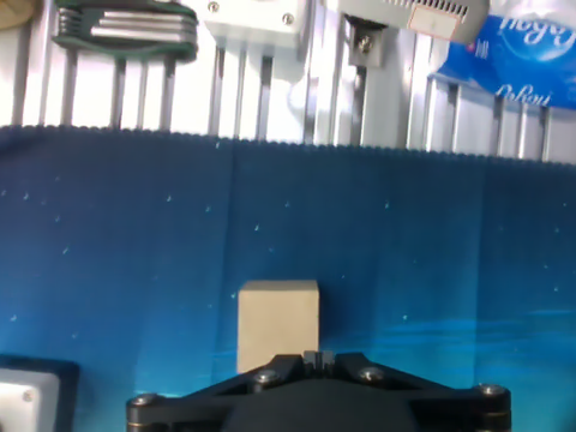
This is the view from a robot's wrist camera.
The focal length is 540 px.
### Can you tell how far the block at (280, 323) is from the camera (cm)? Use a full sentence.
In this image, the depth of the block at (280, 323) is roughly 40.0 centimetres.

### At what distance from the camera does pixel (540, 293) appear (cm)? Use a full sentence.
The distance between the lens and pixel (540, 293) is 45.2 centimetres.

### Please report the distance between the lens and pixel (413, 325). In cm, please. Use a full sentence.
Pixel (413, 325) lies at roughly 45.5 centimetres from the camera.

